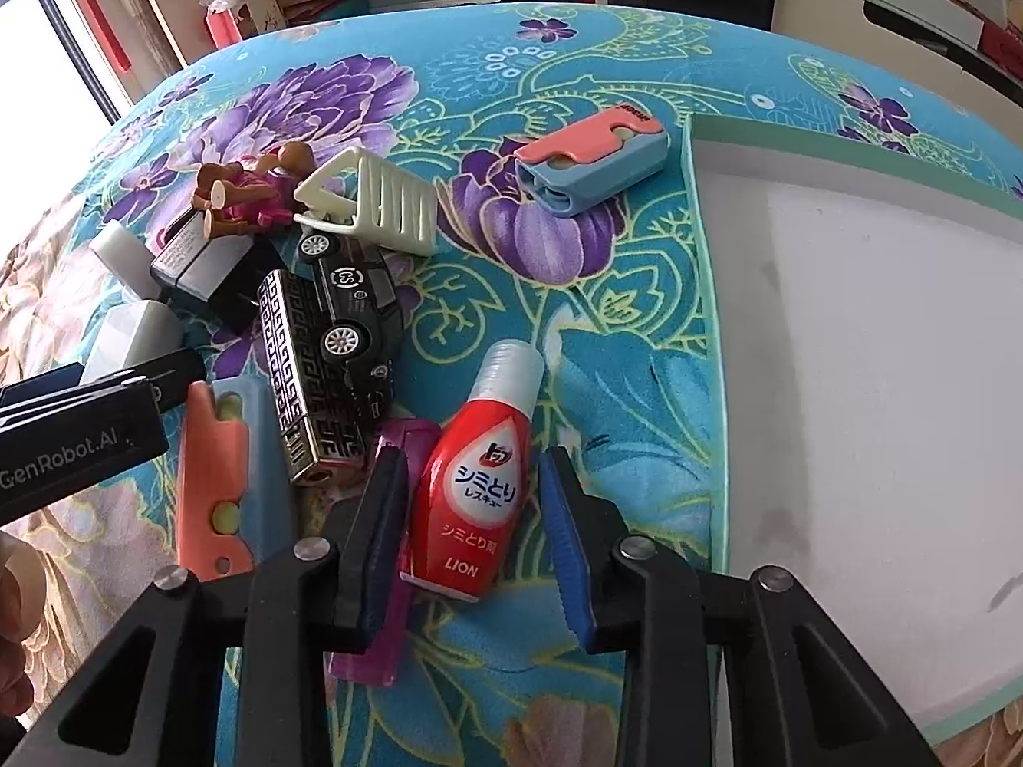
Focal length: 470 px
(1) If you tore the picture into two strips with a vertical tear separating the cream clip at column 379, row 205 from the coral-blue cutter at column 593, row 159, which strip would the cream clip at column 379, row 205 be on, the left or right strip?
Solution: left
(2) The black toy car at column 356, row 304 would fall on which page of a book spread, left or right, if the image is printed as-is?
Solution: left
